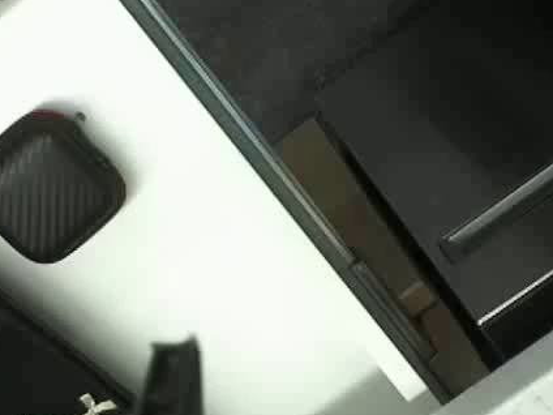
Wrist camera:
1. Find the real distance, not the image one, between the spot at pixel (150, 99) and the spot at pixel (55, 255). [m]
About 0.103 m.
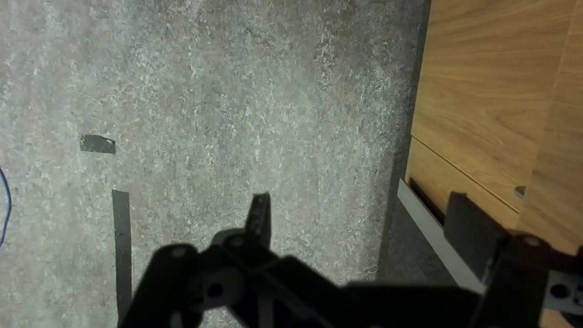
2. Find the real distance, not the image one, between the spot at pixel (493, 250) and the spot at pixel (554, 272). [m]
About 0.019 m.
